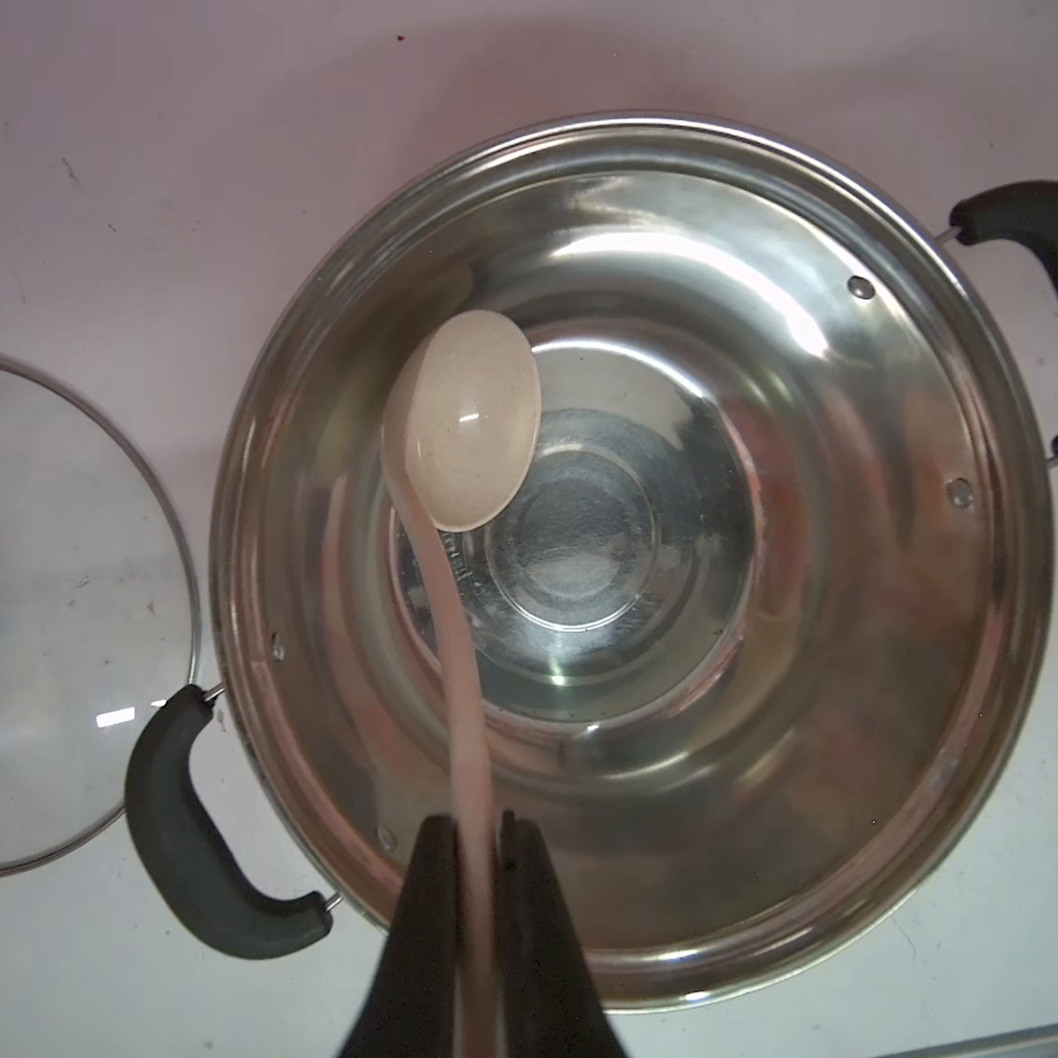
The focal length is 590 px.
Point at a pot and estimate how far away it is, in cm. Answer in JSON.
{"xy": [919, 587], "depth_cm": 22.2}
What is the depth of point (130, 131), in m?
0.283
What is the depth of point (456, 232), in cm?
19.1
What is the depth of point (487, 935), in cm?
7.9
